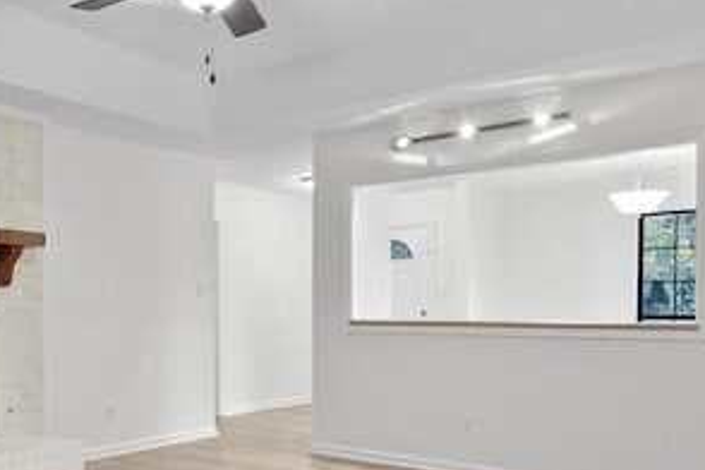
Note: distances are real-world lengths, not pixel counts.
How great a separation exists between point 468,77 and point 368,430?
2.59 metres

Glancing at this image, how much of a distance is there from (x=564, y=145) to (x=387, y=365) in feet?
6.27

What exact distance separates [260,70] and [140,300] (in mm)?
2061

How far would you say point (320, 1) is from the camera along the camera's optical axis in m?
4.48

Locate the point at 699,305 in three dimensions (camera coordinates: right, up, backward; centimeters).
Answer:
(189, -43, -464)

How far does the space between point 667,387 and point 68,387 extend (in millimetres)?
3947

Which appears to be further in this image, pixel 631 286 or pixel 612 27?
pixel 631 286

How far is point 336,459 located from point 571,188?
4.57 m

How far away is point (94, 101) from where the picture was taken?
487cm

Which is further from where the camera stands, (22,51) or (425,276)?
(425,276)

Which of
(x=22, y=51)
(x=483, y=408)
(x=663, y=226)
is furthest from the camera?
(x=663, y=226)

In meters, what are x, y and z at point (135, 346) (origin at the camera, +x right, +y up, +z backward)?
(-1.78, -0.91, -5.79)

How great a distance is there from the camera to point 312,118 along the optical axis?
5527mm

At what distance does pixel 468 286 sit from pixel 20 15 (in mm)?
5612

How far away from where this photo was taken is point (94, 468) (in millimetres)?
4927

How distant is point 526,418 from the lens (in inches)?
199

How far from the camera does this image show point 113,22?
458 cm

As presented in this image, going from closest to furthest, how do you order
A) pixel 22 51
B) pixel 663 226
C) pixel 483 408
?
pixel 22 51
pixel 483 408
pixel 663 226

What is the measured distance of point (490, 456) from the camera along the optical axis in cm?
513

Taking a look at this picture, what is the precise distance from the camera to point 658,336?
472 centimetres

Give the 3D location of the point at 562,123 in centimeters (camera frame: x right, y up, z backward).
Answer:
(126, 68, -514)

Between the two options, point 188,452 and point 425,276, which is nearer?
point 188,452

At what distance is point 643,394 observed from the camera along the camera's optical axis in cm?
473
